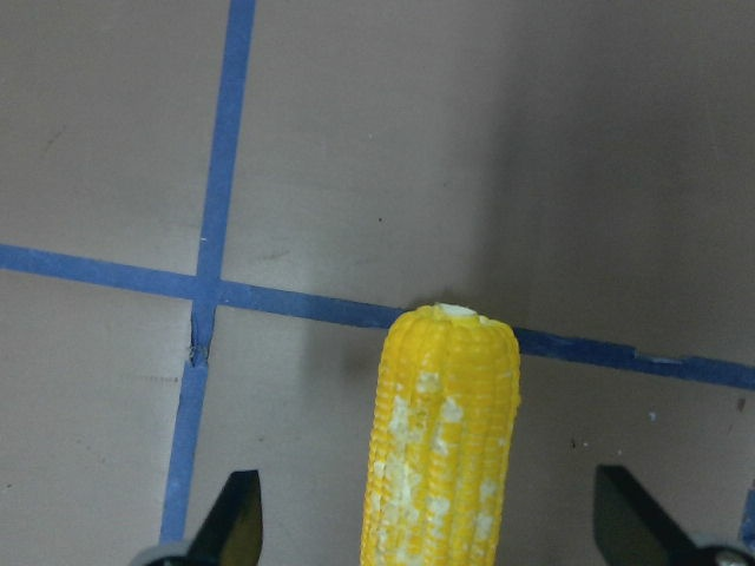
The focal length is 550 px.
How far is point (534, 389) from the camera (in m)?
0.223
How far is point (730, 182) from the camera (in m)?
0.215
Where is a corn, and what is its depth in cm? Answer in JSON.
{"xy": [446, 401], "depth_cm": 17.5}
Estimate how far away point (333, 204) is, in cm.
21.8
